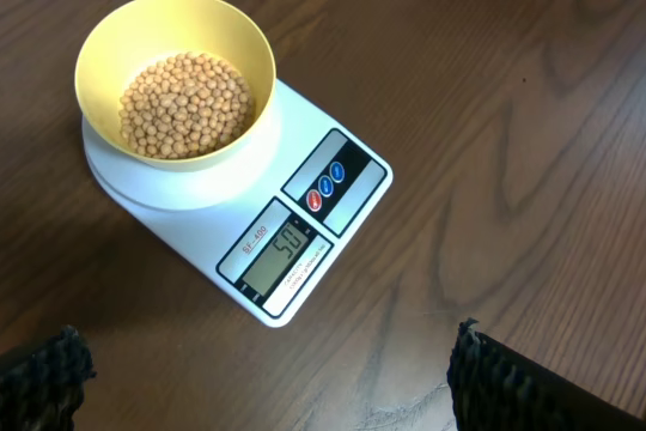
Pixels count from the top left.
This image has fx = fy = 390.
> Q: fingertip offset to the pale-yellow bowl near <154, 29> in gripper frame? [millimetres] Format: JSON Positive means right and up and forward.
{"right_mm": -80, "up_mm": 71, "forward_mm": 221}
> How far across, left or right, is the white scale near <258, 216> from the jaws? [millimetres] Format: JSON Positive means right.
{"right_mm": -10}
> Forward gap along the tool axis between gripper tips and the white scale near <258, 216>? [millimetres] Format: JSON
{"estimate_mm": 176}
